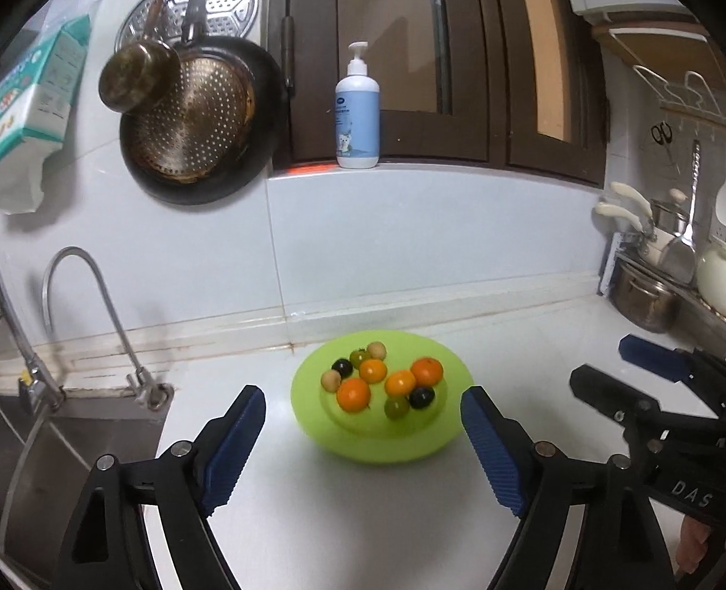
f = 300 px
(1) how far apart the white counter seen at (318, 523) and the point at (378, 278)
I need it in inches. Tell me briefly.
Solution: Best guess: 13.0 in.
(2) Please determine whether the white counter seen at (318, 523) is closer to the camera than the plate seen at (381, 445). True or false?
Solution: True.
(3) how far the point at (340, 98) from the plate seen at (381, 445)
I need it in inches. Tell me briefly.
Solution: Somewhere around 16.2 in.
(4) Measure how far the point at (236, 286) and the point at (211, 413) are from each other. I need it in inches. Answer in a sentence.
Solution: I'd say 7.0 in.
